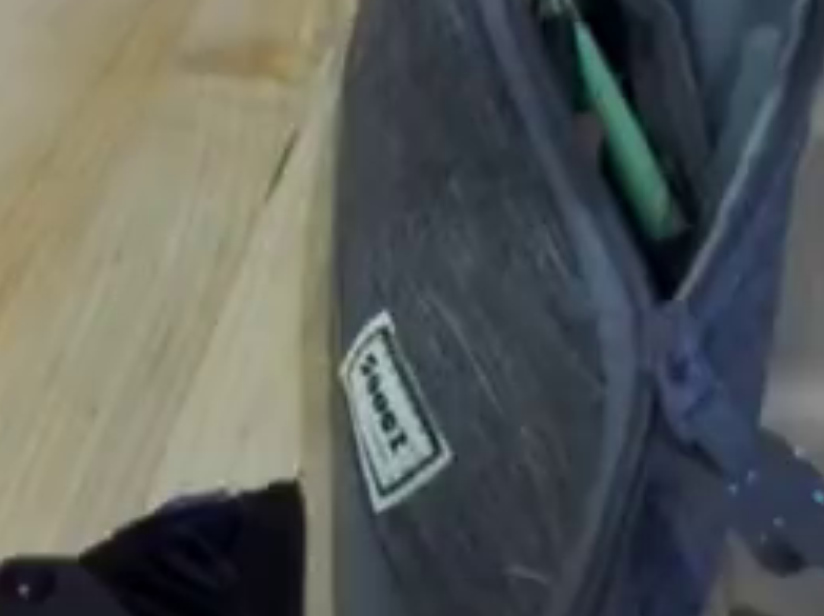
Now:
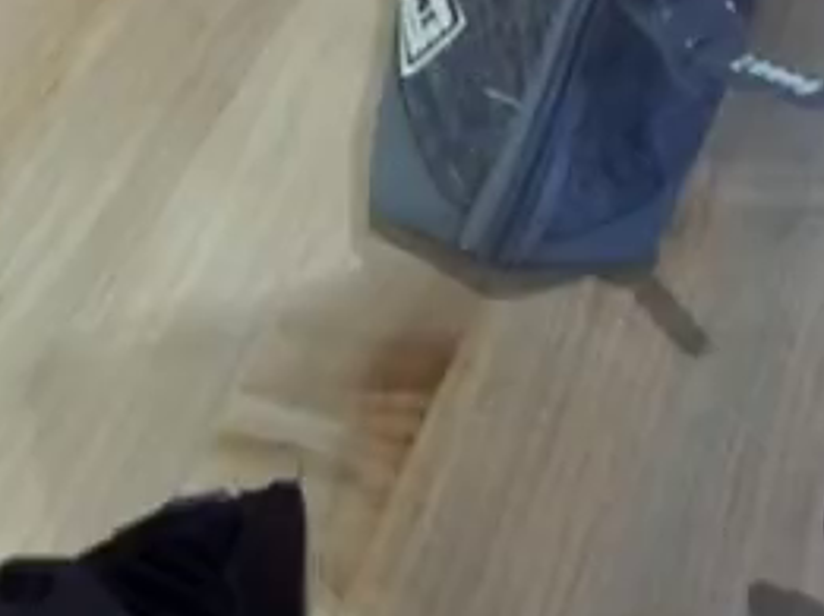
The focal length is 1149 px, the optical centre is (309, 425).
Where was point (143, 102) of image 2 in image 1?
[36, 528]
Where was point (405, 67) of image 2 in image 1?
[376, 498]
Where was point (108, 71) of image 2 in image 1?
out of view
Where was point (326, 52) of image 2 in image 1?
[250, 433]
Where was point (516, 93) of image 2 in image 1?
[546, 567]
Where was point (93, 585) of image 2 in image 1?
on the gripper
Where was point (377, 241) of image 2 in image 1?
out of view
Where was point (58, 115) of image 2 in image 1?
out of view
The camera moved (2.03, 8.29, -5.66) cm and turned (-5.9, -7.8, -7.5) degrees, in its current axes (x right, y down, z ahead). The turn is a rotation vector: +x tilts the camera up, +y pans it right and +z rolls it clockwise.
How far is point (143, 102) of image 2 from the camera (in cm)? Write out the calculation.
Same point in image 1: (36, 528)
Lens distortion: small
With the camera's turn undone = (36, 528) rotated by (5.9, 7.8, 7.5) degrees = (194, 383)
Disparity in y = 383 - 102 = 281 px
Pixels from centre = 383 - 425 = -42 px
Depth = (focal length · move down - pixels from centre · move ahead) / disparity = (1149 · 8.29 - (-42) · (-5.66)) / 281 = (9525.21 - 237.72) / 281 = 9287.49 / 281 = 33.1 cm
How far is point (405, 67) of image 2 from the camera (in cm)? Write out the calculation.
Same point in image 1: (376, 498)
Lens distortion: small
With the camera's turn undone = (376, 498) rotated by (5.9, 7.8, 7.5) degrees = (532, 399)
Disparity in y = 399 - 67 = 332 px
Pixels from centre = 399 - 425 = -26 px
Depth = (focal length · move down - pixels from centre · move ahead) / disparity = (1149 · 8.29 - (-26) · (-5.66)) / 332 = (9525.21 - 147.16) / 332 = 9378.05 / 332 = 28.2 cm
